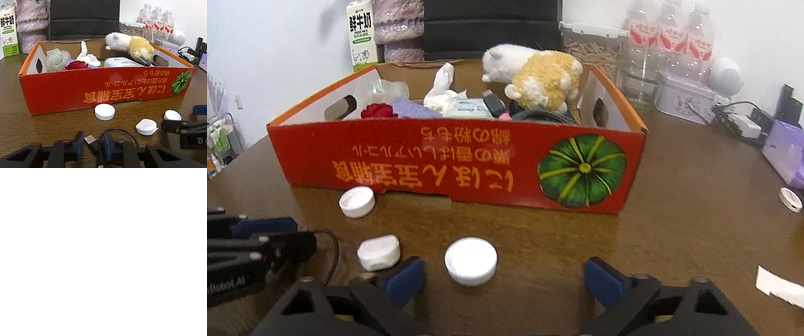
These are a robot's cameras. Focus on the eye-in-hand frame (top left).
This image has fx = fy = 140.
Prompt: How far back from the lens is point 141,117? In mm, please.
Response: Estimated at 211 mm.

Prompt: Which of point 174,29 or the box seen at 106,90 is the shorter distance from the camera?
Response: The box seen at 106,90, it seems.

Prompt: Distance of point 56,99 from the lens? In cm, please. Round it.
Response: Looks like 19 cm.

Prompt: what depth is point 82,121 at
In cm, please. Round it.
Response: The depth is 19 cm.

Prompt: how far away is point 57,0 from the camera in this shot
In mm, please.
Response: 418 mm from the camera.

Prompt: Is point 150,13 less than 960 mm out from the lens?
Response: Yes

